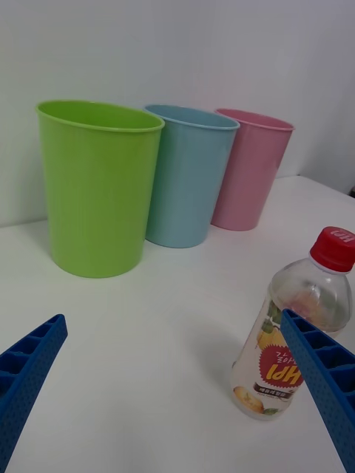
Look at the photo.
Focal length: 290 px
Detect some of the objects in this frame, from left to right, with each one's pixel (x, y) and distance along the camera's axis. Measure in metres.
- green plastic bin: [99, 160]; 0.341 m
- blue plastic bin: [196, 145]; 0.436 m
- pink plastic bin: [259, 146]; 0.533 m
- plastic bottle with red cap: [265, 377]; 0.265 m

